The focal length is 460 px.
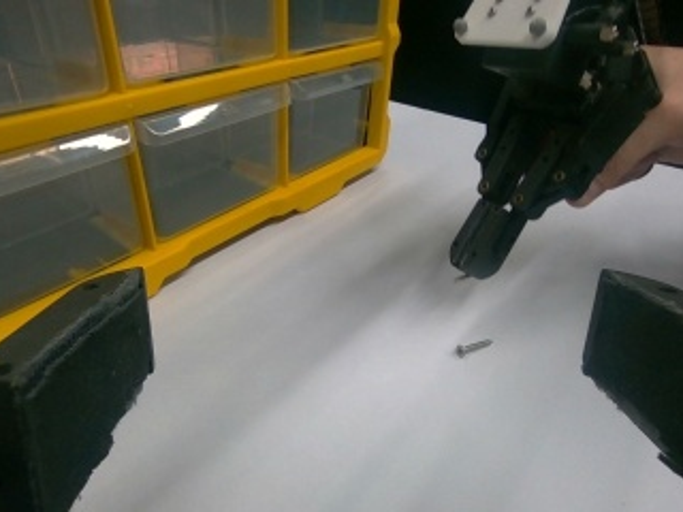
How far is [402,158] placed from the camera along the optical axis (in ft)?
1.588

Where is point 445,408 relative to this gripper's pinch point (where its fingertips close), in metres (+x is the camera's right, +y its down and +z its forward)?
(0.046, 0.068, 0.118)

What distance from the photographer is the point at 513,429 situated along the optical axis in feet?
0.734

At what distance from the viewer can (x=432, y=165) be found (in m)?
0.474

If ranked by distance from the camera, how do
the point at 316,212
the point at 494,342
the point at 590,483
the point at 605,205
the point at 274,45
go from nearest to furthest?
the point at 590,483 → the point at 494,342 → the point at 274,45 → the point at 316,212 → the point at 605,205

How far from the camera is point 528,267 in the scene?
33.6 centimetres

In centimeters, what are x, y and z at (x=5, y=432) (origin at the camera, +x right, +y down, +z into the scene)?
(-4.2, 2.2, 5.6)

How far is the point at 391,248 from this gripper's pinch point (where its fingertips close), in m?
0.234

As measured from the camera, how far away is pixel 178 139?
25.9cm

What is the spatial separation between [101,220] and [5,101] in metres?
0.076

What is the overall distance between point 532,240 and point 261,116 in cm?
22.6

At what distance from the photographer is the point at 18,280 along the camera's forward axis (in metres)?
0.228

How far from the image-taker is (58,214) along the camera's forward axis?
231 millimetres

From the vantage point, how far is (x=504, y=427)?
22.5cm

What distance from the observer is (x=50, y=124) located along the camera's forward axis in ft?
0.673

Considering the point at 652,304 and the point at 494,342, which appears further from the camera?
the point at 494,342

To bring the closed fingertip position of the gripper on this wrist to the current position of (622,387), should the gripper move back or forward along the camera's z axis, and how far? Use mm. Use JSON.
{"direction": "back", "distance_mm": 35}

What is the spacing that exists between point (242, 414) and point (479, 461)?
111 millimetres

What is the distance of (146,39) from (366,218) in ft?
0.676

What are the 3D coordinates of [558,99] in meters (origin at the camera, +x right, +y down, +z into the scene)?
(0.110, -0.080, 0.239)

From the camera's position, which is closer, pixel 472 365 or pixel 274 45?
pixel 472 365

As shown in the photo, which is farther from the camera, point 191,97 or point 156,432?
point 191,97

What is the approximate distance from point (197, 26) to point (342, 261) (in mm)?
172

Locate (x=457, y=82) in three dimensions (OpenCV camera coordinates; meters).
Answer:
(0.156, -0.234, 0.627)

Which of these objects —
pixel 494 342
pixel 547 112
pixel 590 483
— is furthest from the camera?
pixel 494 342

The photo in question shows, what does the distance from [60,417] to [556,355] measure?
0.261 metres

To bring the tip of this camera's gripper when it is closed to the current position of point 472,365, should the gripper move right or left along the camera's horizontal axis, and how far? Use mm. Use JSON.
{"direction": "right", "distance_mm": 66}
